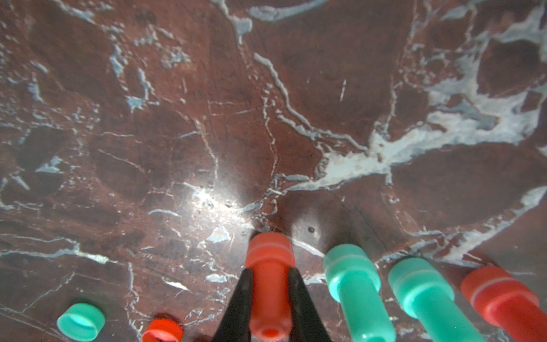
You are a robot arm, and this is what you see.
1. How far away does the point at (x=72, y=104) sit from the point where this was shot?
88 mm from the camera.
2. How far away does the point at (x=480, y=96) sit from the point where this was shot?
81 mm from the camera.
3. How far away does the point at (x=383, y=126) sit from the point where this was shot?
87 mm from the camera.
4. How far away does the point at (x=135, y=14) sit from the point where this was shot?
76 mm from the camera.
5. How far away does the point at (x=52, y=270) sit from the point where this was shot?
125 mm from the camera.
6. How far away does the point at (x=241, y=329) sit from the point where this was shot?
62 mm from the camera.
